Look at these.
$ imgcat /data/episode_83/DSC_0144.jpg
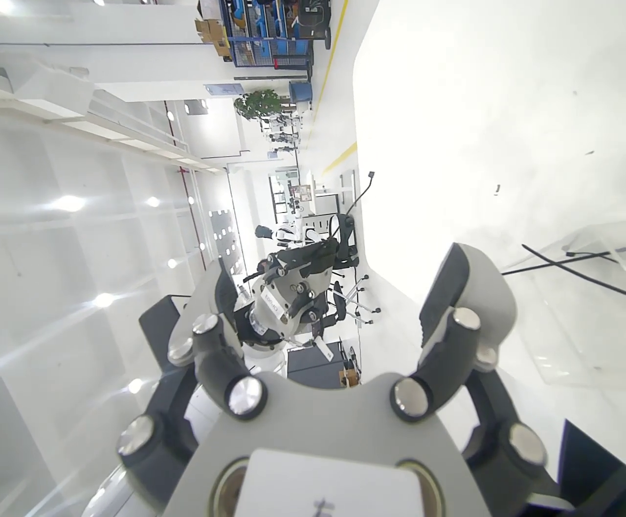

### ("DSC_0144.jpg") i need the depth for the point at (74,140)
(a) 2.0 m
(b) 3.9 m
(b) 3.9 m

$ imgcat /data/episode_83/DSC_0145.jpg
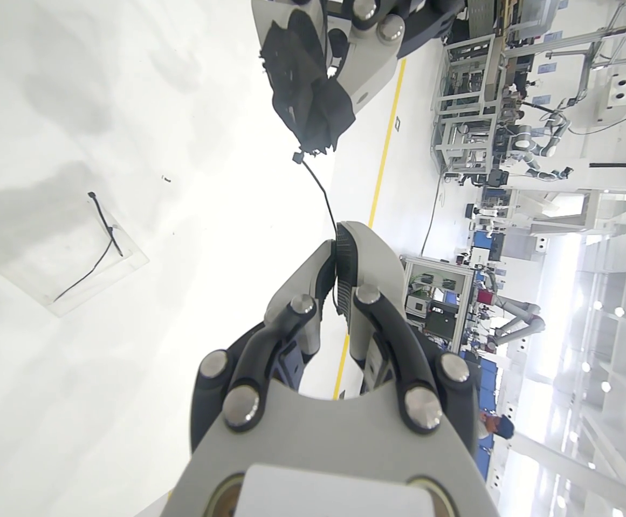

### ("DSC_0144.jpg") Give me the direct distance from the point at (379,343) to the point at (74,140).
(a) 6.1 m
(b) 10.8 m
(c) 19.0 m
(a) 6.1 m

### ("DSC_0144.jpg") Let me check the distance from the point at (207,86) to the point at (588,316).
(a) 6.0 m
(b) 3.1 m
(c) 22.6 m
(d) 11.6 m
(a) 6.0 m

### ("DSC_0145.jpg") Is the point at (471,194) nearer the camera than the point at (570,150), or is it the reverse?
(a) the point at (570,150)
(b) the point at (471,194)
(a) the point at (570,150)

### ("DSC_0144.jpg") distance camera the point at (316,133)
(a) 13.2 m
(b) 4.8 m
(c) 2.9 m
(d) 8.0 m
(b) 4.8 m

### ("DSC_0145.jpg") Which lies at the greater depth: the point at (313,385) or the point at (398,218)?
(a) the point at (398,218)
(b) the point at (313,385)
(a) the point at (398,218)

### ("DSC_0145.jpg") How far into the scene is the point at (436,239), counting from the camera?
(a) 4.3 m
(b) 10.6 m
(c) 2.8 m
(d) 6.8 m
(a) 4.3 m

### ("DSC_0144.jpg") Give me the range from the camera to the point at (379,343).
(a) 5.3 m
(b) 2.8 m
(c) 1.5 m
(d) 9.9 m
(b) 2.8 m

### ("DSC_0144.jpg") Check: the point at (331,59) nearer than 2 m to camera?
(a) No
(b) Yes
(a) No

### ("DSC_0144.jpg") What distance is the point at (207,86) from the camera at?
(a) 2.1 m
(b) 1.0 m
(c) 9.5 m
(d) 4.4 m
(d) 4.4 m

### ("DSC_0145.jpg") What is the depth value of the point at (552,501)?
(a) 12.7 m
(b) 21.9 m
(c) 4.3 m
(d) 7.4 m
(c) 4.3 m

